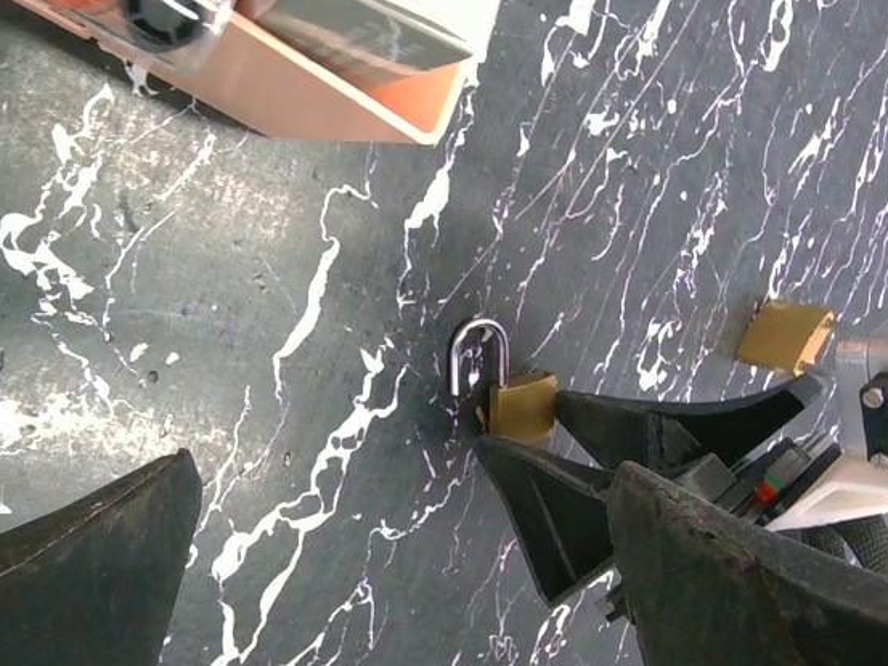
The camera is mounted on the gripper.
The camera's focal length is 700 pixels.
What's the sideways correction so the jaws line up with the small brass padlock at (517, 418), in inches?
About 2.1 inches right, I think.
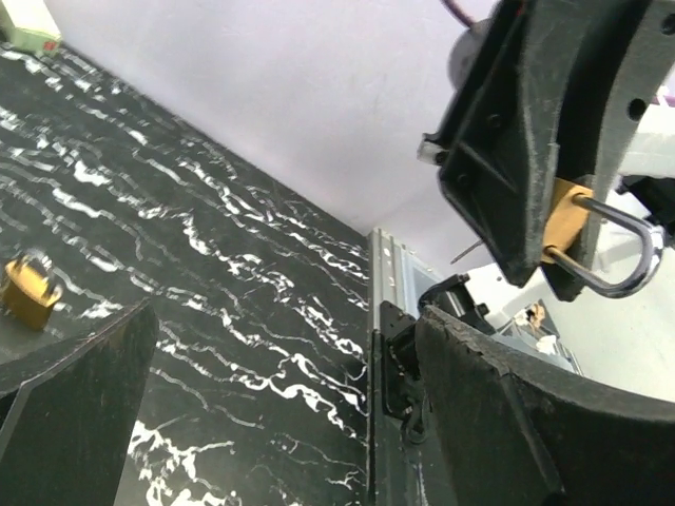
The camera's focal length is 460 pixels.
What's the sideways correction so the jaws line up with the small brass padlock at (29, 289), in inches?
About 8.0 inches left, I think.
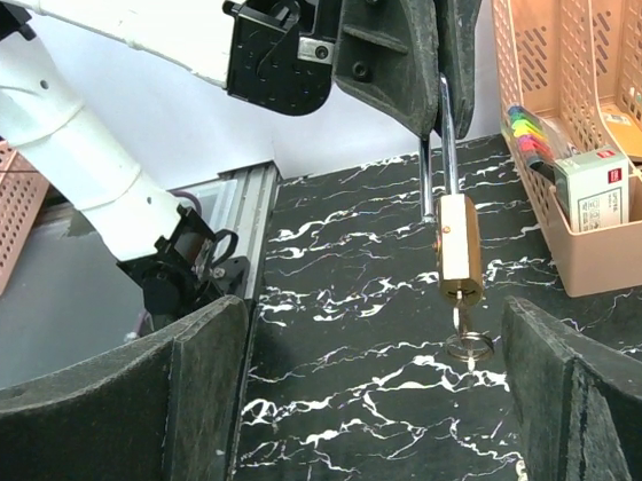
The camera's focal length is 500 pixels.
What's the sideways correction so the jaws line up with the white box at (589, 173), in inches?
About 7.0 inches right, I think.
